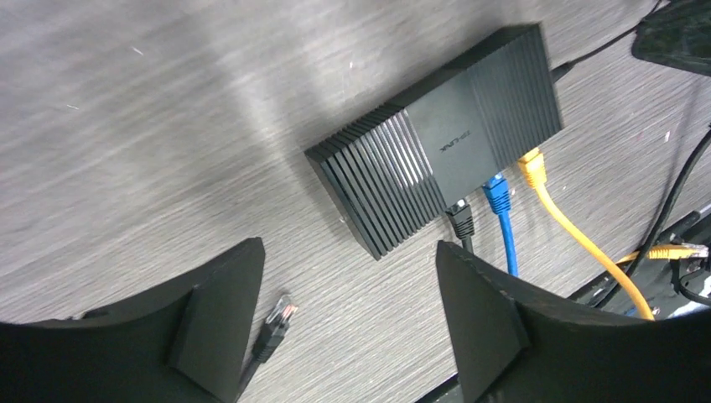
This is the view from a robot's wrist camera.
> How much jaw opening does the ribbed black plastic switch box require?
~68mm.
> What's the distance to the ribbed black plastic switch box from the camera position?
~187mm.
